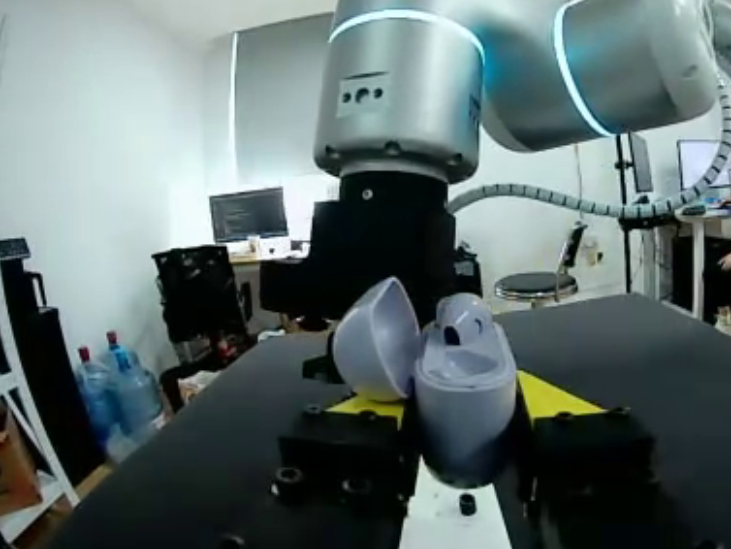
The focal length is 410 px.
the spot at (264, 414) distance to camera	0.43 m
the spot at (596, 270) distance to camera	2.65 m
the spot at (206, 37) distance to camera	2.80 m
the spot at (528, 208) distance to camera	2.66 m
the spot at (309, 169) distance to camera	2.90 m
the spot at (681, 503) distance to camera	0.17 m
